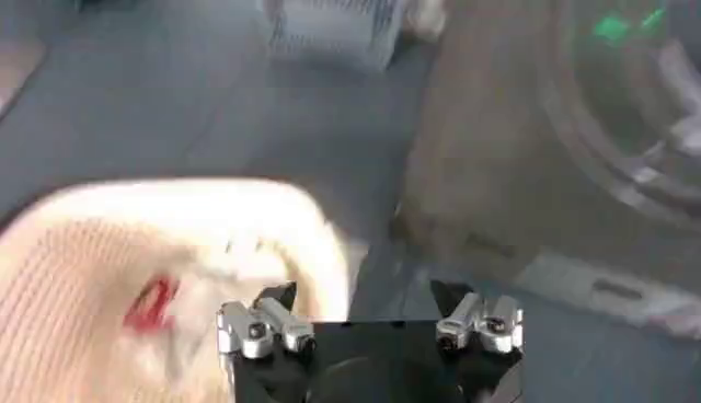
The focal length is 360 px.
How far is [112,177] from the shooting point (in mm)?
778
